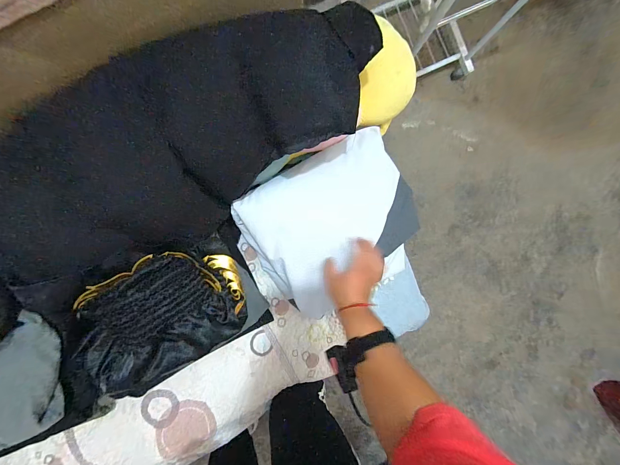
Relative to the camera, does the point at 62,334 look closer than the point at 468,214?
Yes

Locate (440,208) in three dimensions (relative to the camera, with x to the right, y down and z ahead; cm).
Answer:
(54.6, -10.0, 120.3)

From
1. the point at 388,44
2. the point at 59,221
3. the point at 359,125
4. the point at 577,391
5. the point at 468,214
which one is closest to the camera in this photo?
the point at 59,221

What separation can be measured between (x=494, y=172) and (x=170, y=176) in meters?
1.27

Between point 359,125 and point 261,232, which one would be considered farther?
point 359,125

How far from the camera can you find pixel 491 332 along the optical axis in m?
1.31

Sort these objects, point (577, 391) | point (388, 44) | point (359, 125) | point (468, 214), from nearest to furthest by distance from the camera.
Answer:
1. point (388, 44)
2. point (359, 125)
3. point (468, 214)
4. point (577, 391)

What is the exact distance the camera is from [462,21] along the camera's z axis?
1.08m

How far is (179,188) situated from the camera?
0.53 meters

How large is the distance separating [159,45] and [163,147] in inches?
6.13

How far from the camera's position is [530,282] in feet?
4.24

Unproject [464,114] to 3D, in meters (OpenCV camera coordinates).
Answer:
(0.647, -0.492, 1.204)

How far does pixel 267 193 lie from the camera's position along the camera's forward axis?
55.8 cm

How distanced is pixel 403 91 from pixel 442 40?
72.3 cm

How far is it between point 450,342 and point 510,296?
1.128 ft

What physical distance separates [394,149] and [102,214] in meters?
1.05

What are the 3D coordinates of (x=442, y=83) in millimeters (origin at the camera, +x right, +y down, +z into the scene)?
(553, -622, 1201)

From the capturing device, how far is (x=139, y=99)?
0.48 meters

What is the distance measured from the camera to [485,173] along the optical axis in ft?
4.16

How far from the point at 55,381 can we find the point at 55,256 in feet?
0.73

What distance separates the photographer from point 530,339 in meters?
1.34

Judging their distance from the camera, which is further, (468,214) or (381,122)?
(468,214)

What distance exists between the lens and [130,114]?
47.9cm
